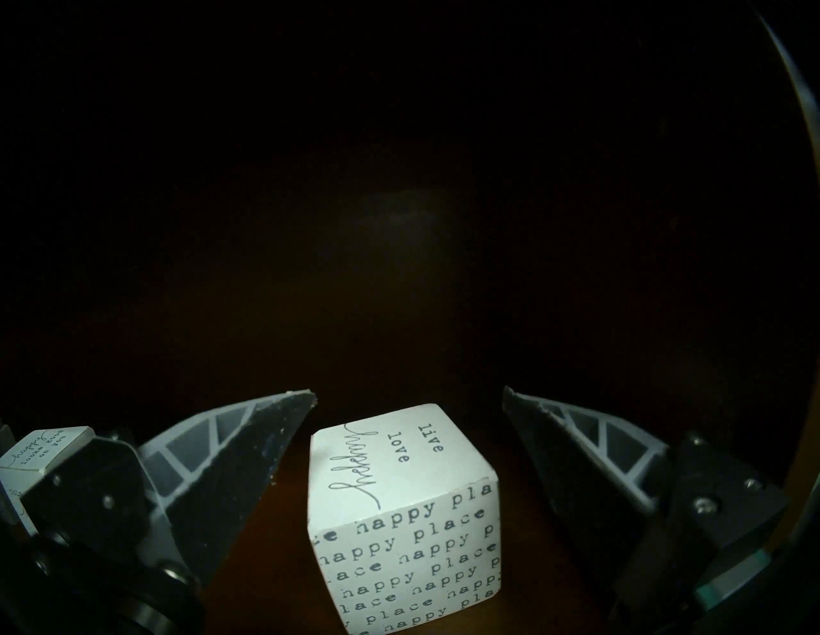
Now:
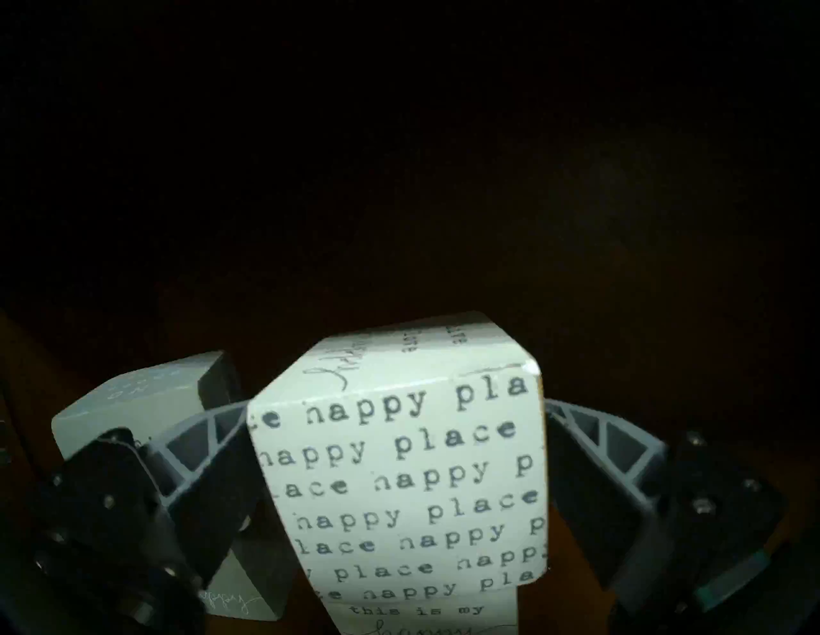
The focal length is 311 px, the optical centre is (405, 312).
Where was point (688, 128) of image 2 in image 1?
[311, 186]
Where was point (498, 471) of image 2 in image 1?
moved
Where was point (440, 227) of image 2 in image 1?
[131, 261]
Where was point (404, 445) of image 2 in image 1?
moved
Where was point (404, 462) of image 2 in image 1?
moved
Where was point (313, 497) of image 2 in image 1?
moved
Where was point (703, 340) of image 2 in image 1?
[328, 355]
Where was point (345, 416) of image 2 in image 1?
moved
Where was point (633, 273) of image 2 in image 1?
[265, 302]
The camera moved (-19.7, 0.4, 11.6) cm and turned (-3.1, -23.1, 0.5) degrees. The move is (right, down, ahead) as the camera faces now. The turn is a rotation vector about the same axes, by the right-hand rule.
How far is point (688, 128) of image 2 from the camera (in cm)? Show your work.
In image 1: (311, 186)
Lens distortion: too large to triangulate
Estimated depth ≈ 19.6 cm
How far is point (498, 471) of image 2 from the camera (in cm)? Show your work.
In image 1: it moved, so can't triangulate
Estimated depth ≈ 7.3 cm
